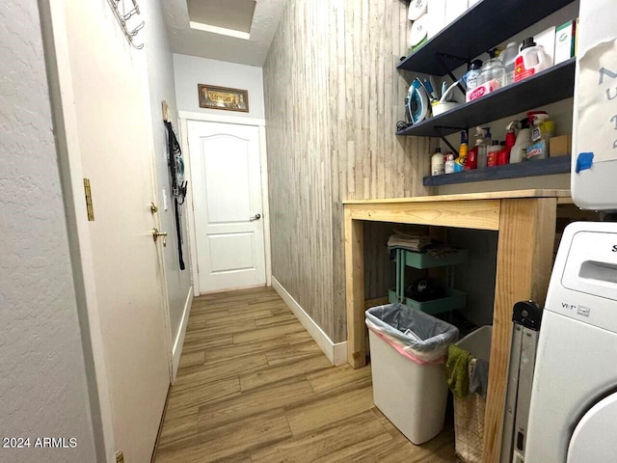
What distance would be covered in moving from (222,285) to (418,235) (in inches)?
93.3

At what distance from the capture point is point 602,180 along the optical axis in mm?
474

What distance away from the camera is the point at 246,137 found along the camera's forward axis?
2.93 meters

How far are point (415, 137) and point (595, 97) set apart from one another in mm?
1308

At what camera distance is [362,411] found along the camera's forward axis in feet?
4.00

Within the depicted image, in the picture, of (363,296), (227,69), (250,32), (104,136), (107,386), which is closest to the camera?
(107,386)

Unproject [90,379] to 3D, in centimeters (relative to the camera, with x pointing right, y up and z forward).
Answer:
(-52, -35, 59)

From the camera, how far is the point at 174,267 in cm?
186

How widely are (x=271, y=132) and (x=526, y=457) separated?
2882 millimetres

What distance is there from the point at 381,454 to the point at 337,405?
294mm

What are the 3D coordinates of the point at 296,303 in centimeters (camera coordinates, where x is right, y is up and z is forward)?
(-11, -65, 225)

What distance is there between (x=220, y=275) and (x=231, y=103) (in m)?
2.01

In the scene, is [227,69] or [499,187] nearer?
[499,187]

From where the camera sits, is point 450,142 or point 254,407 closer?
point 254,407

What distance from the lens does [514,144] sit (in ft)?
4.21

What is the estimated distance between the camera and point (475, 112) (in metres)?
1.31

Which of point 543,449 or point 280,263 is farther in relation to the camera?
point 280,263

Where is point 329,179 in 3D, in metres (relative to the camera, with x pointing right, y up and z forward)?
(0.13, 0.32, 1.51)

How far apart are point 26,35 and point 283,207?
6.79ft

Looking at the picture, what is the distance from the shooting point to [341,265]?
1.56m

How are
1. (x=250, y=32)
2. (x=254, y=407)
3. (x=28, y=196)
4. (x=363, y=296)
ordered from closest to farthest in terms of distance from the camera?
(x=28, y=196)
(x=254, y=407)
(x=363, y=296)
(x=250, y=32)

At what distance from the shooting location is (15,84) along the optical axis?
0.42 meters

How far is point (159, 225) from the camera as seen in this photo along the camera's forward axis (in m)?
1.41
